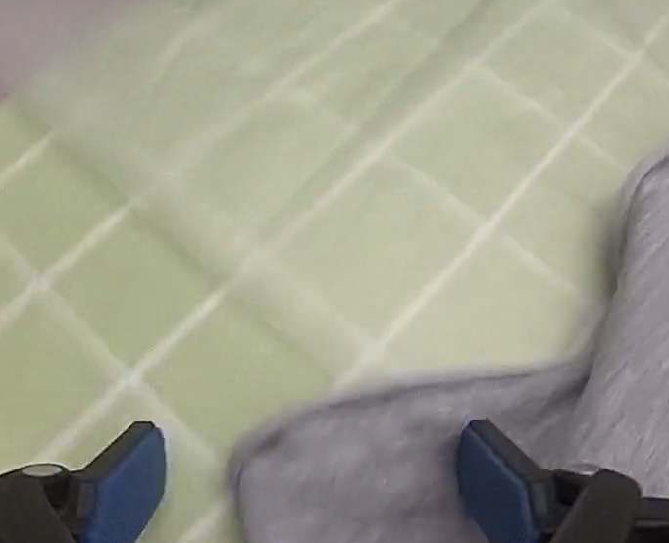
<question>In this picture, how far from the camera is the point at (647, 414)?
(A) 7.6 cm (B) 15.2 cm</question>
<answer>B</answer>
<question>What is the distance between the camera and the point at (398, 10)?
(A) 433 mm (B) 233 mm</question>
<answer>B</answer>
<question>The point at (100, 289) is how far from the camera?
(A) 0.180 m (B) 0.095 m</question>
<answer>A</answer>
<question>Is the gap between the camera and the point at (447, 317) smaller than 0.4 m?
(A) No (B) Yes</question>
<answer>B</answer>
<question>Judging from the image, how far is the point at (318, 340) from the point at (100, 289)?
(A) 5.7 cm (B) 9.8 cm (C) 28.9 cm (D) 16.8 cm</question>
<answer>A</answer>
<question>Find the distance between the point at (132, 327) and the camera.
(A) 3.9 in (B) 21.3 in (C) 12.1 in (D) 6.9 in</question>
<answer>D</answer>
